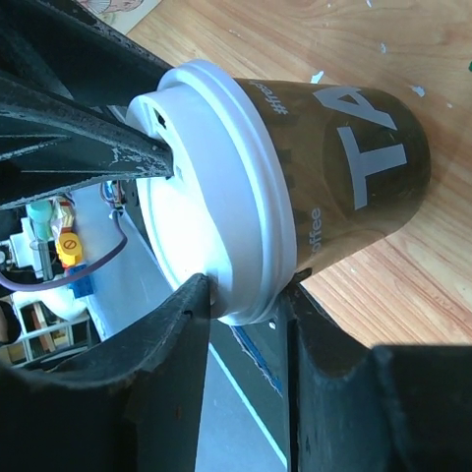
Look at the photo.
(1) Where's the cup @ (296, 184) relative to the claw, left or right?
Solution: Pretty sure it's right.
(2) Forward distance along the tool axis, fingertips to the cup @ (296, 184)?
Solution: 6 millimeters or so.
